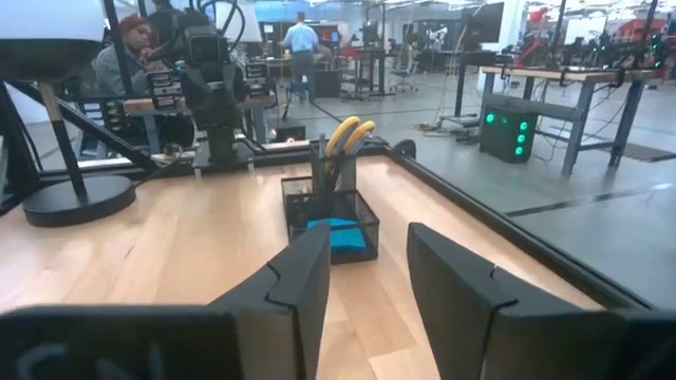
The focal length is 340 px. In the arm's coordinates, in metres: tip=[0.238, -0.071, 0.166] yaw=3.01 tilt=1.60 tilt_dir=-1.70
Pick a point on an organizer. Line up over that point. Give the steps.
Organizer: at (339, 209)
Where the gripper would land: below the image
Gap right in the image: about -0.009 m
Gap up in the image: about 0.362 m
Image right, in the arm's axes = (cos(yaw), sin(yaw)) = (cos(3.01), sin(3.01)) = (-0.991, 0.131)
Image up, in the arm's axes = (-sin(yaw), cos(yaw)) = (-0.131, -0.991)
Move = gap right * image right + gap up * image up = -0.009 * (-0.991, 0.131) + 0.362 * (-0.131, -0.991) = (-0.039, -0.360) m
Goal = tip + move = (0.238, -0.071) + (-0.039, -0.360) = (0.199, -0.431) m
Length of the move = sqrt((-0.039)^2 + (-0.360)^2) = 0.362 m
Lined up to begin with (within 0.02 m)? 0.362 >= 0.02, so no
